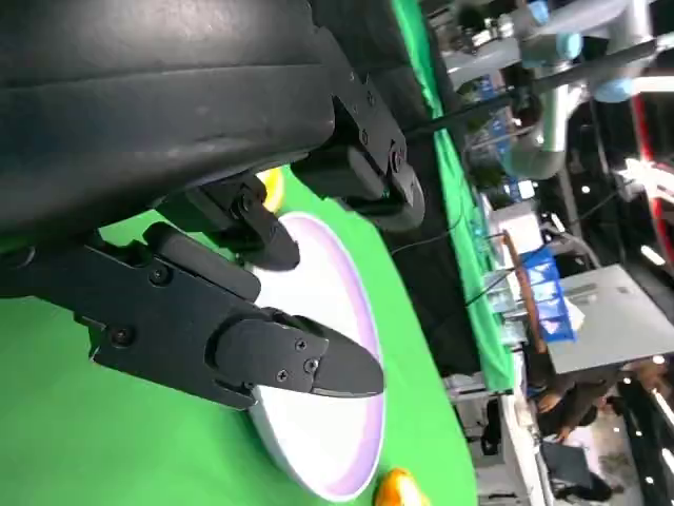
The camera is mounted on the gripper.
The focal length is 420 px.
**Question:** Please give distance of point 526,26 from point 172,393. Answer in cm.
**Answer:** Approx. 154.0 cm

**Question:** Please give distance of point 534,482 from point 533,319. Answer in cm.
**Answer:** Approx. 56.7 cm

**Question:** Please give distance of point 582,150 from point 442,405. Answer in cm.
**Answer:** Approx. 555.4 cm

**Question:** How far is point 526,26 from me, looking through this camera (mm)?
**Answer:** Approx. 1320 mm

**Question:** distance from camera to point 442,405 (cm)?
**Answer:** Approx. 63.7 cm

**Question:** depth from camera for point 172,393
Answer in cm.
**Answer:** Approx. 18.3 cm

